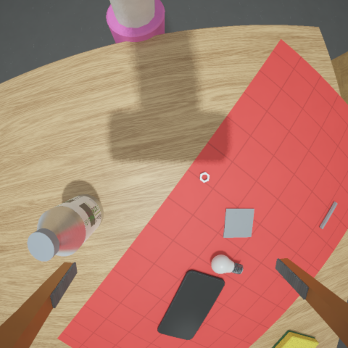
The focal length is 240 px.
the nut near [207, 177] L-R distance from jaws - Right: 6 cm
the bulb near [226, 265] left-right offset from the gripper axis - Right: 9 cm
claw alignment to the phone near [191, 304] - Right: 4 cm / down: 19 cm
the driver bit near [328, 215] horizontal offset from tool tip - Right: 28 cm
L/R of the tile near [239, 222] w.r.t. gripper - Right
